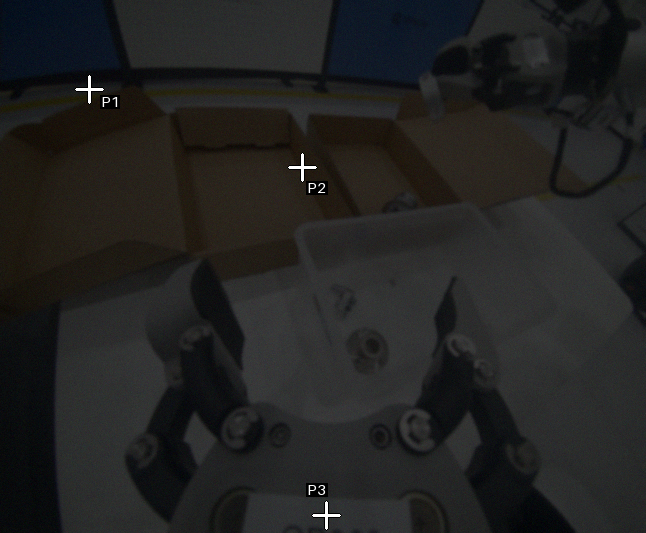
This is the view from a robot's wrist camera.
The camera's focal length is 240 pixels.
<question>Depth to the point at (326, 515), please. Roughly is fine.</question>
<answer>5 cm</answer>
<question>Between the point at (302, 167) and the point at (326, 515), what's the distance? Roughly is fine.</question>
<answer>50 cm</answer>
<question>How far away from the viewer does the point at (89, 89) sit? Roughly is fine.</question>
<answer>140 cm</answer>
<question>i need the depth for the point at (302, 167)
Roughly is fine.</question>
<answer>47 cm</answer>
